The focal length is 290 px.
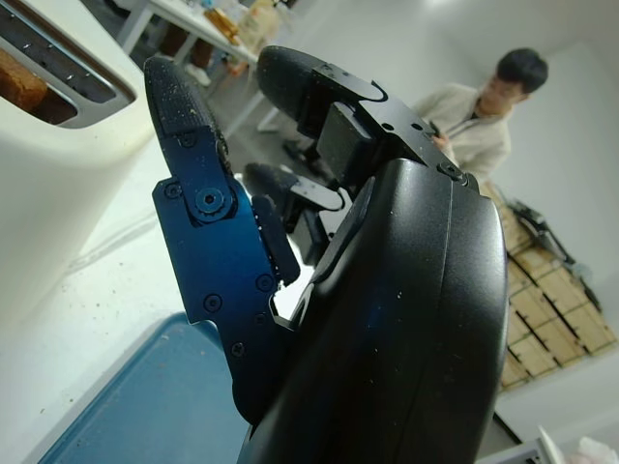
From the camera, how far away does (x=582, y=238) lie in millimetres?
2577

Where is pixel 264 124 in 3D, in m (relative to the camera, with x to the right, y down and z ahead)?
(-0.401, -1.199, 3.387)

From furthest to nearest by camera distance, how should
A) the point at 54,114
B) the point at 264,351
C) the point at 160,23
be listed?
the point at 160,23 > the point at 54,114 > the point at 264,351

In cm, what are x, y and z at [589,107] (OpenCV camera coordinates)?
(252.2, -103.5, 243.8)

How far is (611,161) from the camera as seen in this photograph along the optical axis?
2.433 m

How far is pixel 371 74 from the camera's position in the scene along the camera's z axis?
300.0 cm

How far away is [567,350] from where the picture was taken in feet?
8.271

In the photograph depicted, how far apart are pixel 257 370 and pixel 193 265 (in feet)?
0.101

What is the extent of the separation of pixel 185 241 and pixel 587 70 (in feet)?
12.118

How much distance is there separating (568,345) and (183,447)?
3.494 m

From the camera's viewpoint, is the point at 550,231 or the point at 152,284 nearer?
the point at 152,284

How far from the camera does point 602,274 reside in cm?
255.8

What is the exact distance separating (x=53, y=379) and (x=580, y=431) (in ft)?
13.069

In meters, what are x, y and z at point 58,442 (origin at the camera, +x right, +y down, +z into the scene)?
(-0.146, 0.130, 0.169)

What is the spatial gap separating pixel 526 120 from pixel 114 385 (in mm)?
3423

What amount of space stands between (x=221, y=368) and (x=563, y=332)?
11.141 feet

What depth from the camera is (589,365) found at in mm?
2464

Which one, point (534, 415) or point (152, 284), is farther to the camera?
point (534, 415)

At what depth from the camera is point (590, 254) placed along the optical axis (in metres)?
2.574

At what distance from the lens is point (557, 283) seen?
2.524 meters

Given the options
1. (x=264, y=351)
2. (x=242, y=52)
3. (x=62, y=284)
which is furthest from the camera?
(x=242, y=52)

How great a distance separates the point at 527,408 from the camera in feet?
8.685

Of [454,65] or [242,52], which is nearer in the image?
[242,52]
